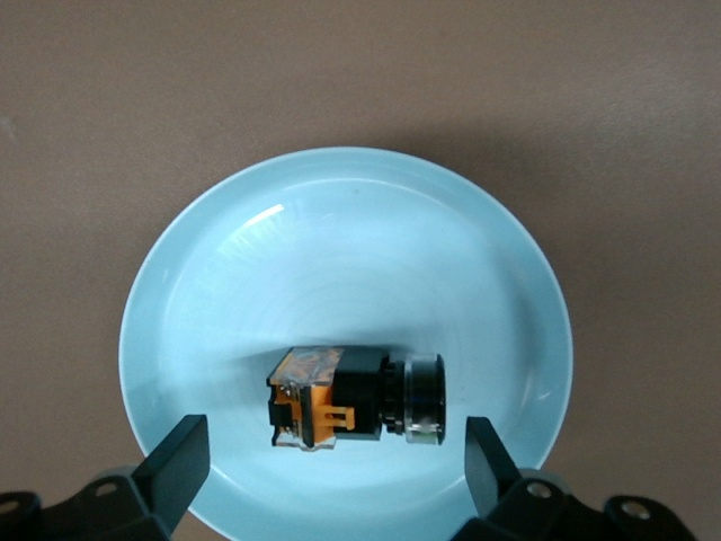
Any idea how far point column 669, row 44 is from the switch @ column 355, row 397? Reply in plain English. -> The distance separating point column 669, row 44 and the switch @ column 355, row 397 is roughly 0.184 m.
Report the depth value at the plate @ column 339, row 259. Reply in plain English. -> The camera sees the plate @ column 339, row 259 at a depth of 0.182 m.
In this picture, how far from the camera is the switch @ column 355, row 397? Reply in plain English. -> In camera coordinates, the switch @ column 355, row 397 has a depth of 0.161 m.
